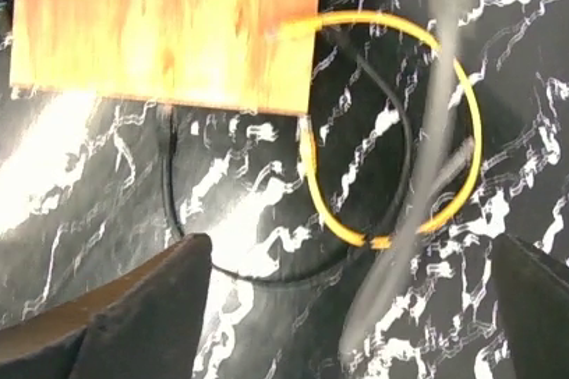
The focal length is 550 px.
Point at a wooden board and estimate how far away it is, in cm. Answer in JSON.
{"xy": [162, 16], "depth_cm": 41.2}
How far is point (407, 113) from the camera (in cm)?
45.6
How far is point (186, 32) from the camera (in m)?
0.416
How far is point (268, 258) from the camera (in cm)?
45.0
